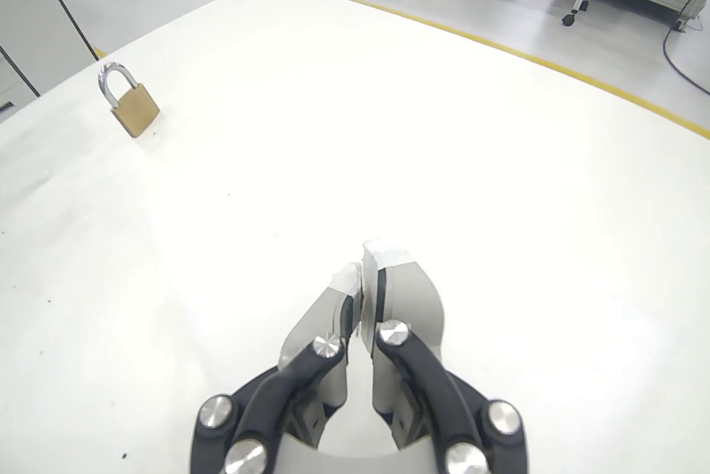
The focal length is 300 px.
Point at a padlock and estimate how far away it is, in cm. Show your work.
Position in the image: (129, 106)
Opposite edges: (110, 108), (143, 84)
Apparent size = sqrt((143 - 110)**2 + (108 - 84)**2) = 41 px
Real size ~ 4.1 cm
Depth = focal length * real size / apparent size = 300 * 4.1 / 41 = 30.0 cm
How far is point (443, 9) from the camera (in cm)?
188.6
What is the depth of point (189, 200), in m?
0.25
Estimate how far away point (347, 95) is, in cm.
31.5
